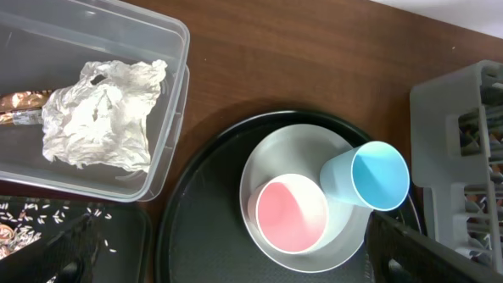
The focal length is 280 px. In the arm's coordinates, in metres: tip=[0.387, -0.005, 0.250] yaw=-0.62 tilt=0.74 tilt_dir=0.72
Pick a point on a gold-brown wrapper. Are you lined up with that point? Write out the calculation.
Gold-brown wrapper: pixel (1, 106)
Where the gripper would land if it went straight down: (191, 210)
Gap right in the picture ≈ -0.211 m
Gap up in the picture ≈ 0.108 m
Picture right, in the arm's axes = (cos(yaw), sin(yaw)) = (cos(-0.62), sin(-0.62)) = (0.814, -0.581)
Picture up, in the arm's axes = (-sin(yaw), cos(yaw)) = (0.581, 0.814)
Move = gap right × picture right + gap up × picture up = -0.211 × (0.814, -0.581) + 0.108 × (0.581, 0.814) = (-0.109, 0.211) m
Target = tip + move = (0.387, -0.005) + (-0.109, 0.211) = (0.278, 0.206) m
Length of the move = √((-0.109)² + 0.211²) = 0.237 m
Lined up (within 0.02 m)? 0.237 ≥ 0.02, so no
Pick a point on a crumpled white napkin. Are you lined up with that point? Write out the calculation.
Crumpled white napkin: pixel (102, 117)
Where the gripper would land if it went straight down: (191, 210)
Gap right in the picture ≈ -0.102 m
Gap up in the picture ≈ 0.097 m
Picture right, in the arm's axes = (cos(yaw), sin(yaw)) = (cos(-0.62), sin(-0.62)) = (0.814, -0.581)
Picture up, in the arm's axes = (-sin(yaw), cos(yaw)) = (0.581, 0.814)
Move = gap right × picture right + gap up × picture up = -0.102 × (0.814, -0.581) + 0.097 × (0.581, 0.814) = (-0.027, 0.138) m
Target = tip + move = (0.387, -0.005) + (-0.027, 0.138) = (0.360, 0.133) m
Length of the move = √((-0.027)² + 0.138²) = 0.141 m
Lined up (within 0.02 m)? 0.141 ≥ 0.02, so no
